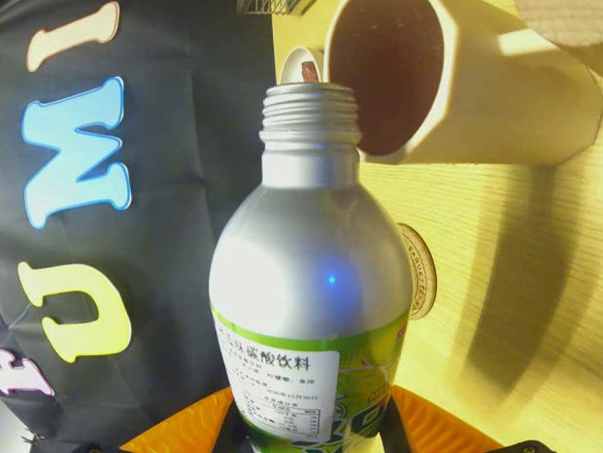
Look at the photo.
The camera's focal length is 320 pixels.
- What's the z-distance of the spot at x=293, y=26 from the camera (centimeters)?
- 44.4cm.
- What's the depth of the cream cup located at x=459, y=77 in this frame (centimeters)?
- 7.2cm.
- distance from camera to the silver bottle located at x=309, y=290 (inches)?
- 2.9in.
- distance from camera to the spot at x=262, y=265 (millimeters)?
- 76mm.
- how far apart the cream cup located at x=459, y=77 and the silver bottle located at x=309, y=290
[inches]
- 3.1in.
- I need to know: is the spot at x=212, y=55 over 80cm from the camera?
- Nope.
